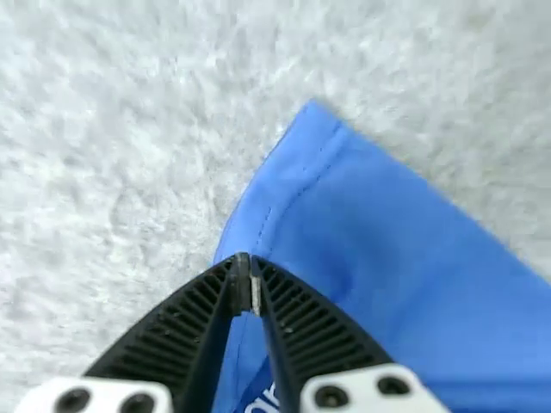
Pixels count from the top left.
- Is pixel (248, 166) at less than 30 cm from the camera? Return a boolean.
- True
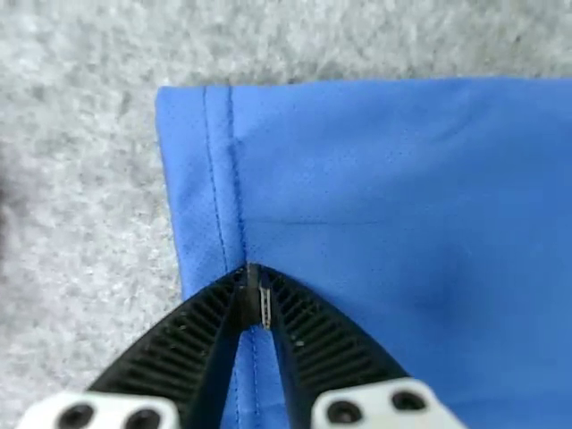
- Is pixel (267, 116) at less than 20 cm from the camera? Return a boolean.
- True
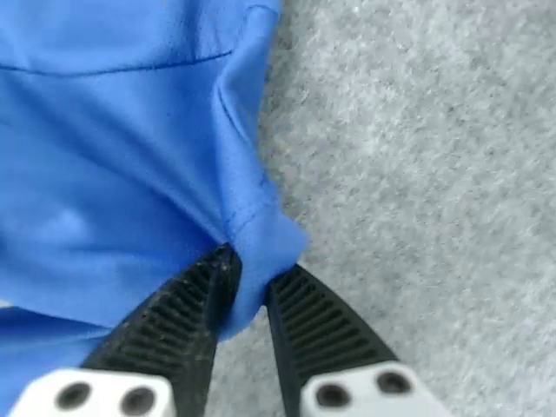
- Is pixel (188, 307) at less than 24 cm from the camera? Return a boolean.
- True
